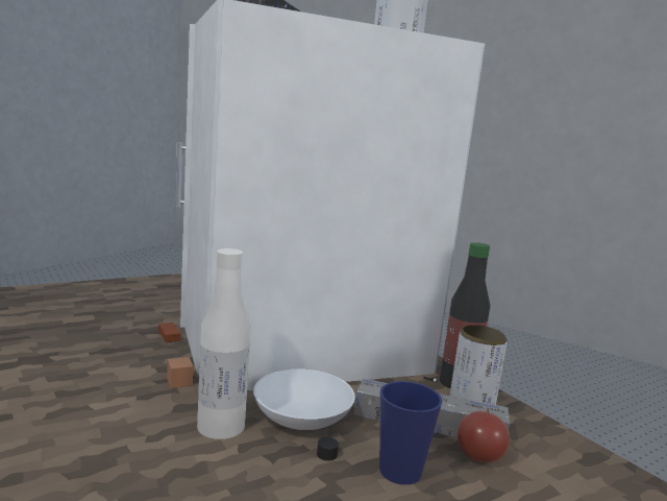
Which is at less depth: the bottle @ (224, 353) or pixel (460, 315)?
bottle @ (224, 353)
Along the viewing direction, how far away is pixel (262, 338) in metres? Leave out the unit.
0.78
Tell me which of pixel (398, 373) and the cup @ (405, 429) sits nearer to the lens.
cup @ (405, 429)
